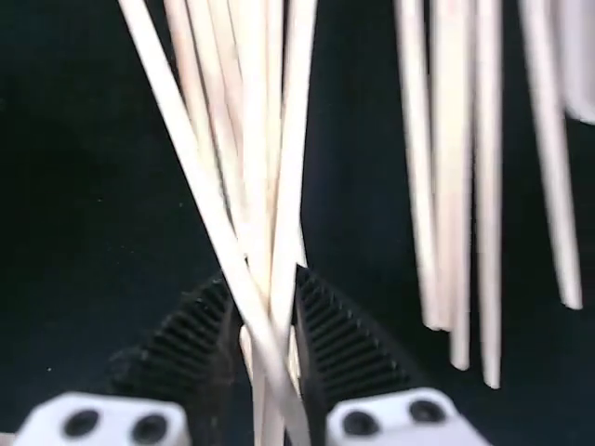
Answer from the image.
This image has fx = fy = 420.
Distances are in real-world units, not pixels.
> how far is it the point at x=158, y=268 to the point at x=432, y=309
Roughly 10.7 cm
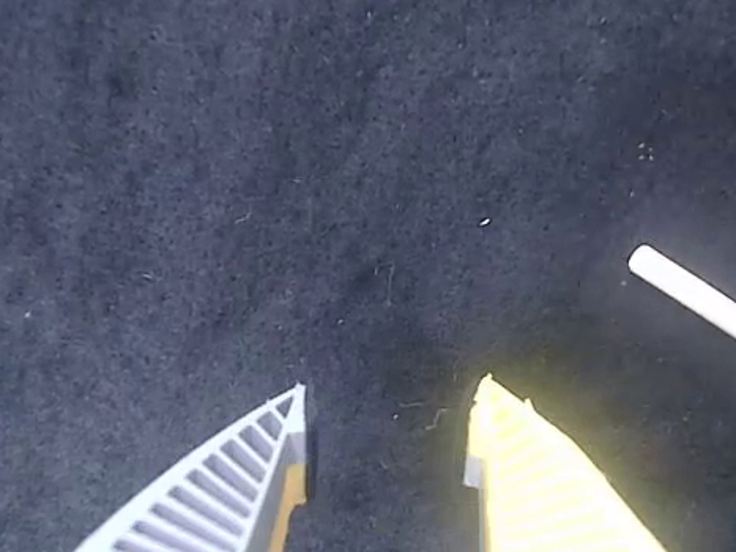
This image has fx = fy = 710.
> how far is it the point at x=87, y=442 to the point at x=3, y=455
Roughly 1.8 cm
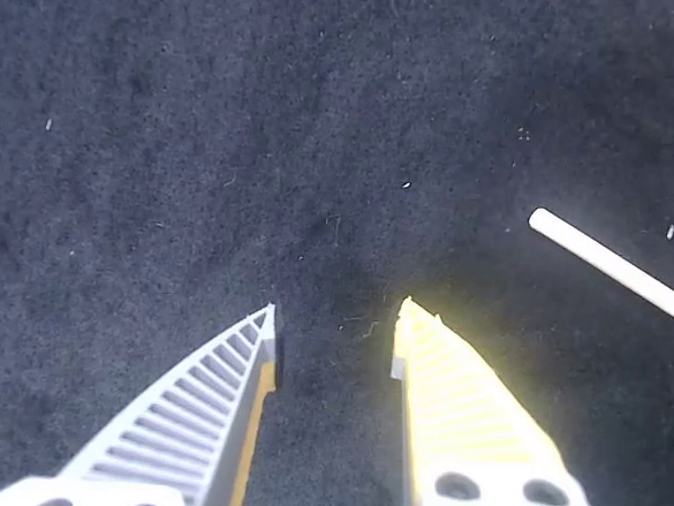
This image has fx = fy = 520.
> how far is it the point at x=349, y=40 to the point at x=136, y=470
Roughly 11.5 cm
